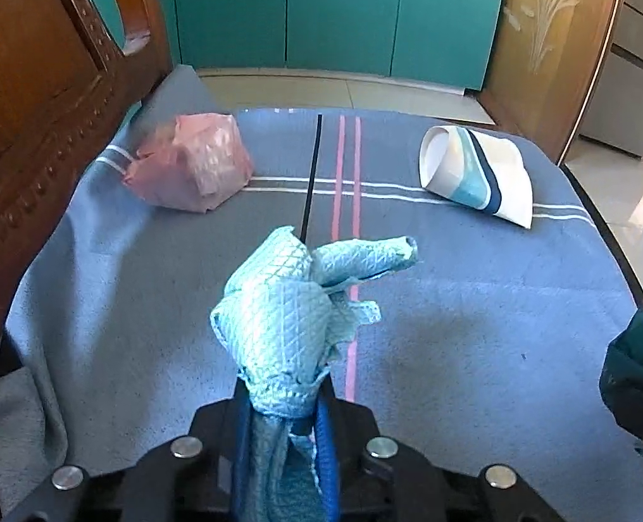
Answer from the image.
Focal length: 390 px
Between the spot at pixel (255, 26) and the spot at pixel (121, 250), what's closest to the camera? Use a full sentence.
The spot at pixel (255, 26) and the spot at pixel (121, 250) differ in depth, and the closer of them is the spot at pixel (121, 250).

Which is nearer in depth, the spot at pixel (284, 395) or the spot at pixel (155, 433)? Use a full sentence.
Of the two, the spot at pixel (284, 395) and the spot at pixel (155, 433), the one nearest the camera is the spot at pixel (284, 395).

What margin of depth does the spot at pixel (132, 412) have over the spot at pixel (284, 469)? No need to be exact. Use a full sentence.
The depth offset of the spot at pixel (132, 412) relative to the spot at pixel (284, 469) is 7 centimetres.

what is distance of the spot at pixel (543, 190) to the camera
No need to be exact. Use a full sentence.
Seen from the camera, the spot at pixel (543, 190) lies at a depth of 31 centimetres.

